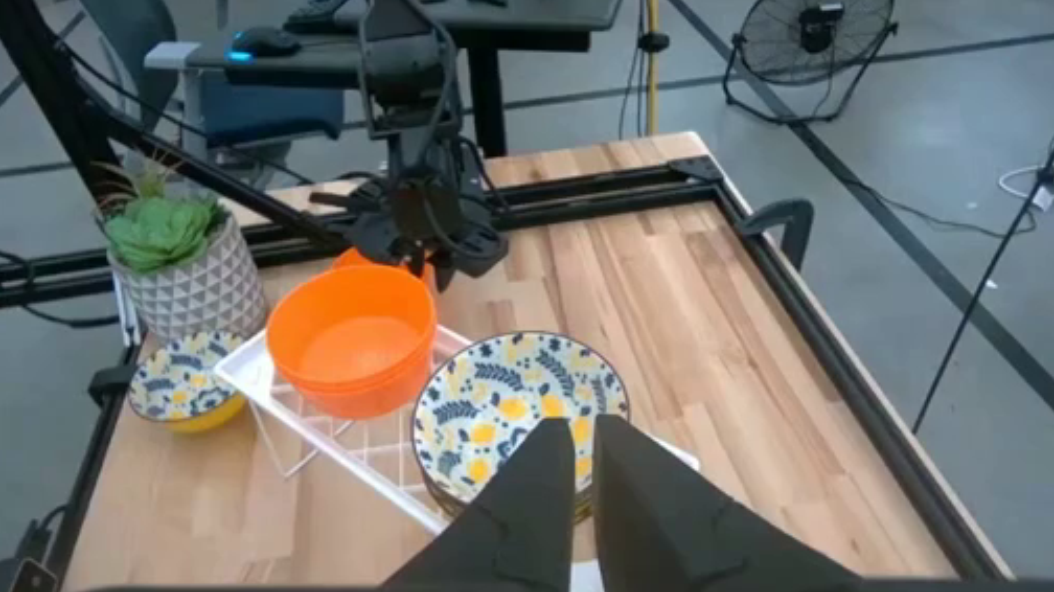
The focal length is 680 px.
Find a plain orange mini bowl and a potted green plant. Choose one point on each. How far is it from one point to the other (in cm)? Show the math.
Plain orange mini bowl: pixel (350, 333), depth ~ 52.4 cm
Potted green plant: pixel (178, 252), depth ~ 67.4 cm
Gap across the image ~ 22.4 cm
Depth gap = 67.4 - 52.4 = 15.0 cm
Distance = sqrt(gap across the image**2 + depth gap**2) = sqrt(22.4**2 + 15.0**2) = 27.0 cm
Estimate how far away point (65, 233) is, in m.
2.47
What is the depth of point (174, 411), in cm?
66.4
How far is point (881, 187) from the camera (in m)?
2.40
